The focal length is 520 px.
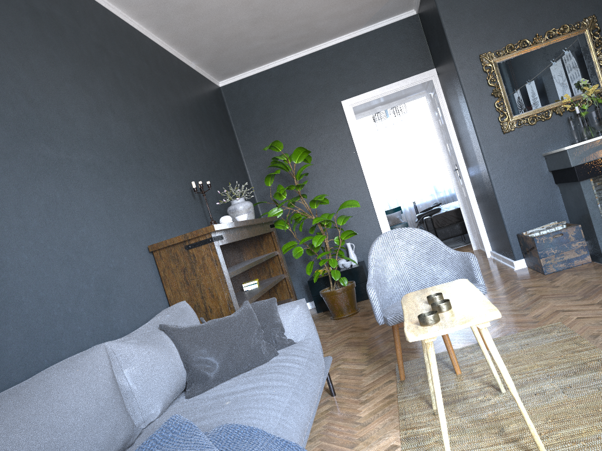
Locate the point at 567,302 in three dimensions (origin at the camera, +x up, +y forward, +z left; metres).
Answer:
(-0.45, 3.42, -1.75)

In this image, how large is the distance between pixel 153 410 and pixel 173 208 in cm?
201

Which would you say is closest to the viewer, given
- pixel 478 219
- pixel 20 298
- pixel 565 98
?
pixel 20 298

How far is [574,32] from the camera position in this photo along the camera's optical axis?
4701 millimetres

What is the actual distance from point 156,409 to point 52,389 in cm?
56

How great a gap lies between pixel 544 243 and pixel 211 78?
13.3 ft

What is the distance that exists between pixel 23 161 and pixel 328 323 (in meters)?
3.39

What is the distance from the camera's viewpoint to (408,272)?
3.15 m

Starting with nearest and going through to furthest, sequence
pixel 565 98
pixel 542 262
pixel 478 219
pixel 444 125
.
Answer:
pixel 542 262 → pixel 565 98 → pixel 478 219 → pixel 444 125

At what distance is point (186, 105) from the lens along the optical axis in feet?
16.1

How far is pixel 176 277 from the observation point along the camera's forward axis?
10.8 ft

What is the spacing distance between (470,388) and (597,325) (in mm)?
888

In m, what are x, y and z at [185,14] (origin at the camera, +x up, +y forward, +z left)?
(1.85, 4.40, 0.98)

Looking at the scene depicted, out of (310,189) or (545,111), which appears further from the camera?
(310,189)

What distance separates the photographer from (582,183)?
4287mm

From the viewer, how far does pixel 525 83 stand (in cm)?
480

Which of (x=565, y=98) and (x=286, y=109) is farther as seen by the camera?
(x=286, y=109)

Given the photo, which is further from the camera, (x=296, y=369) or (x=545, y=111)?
(x=545, y=111)

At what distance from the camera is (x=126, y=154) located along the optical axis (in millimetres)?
3408

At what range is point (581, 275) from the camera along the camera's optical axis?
13.1ft

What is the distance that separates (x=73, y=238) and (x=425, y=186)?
29.0 ft

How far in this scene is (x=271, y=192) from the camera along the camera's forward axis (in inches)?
253

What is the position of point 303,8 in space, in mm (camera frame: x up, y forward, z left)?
(2175, 5027, -26)
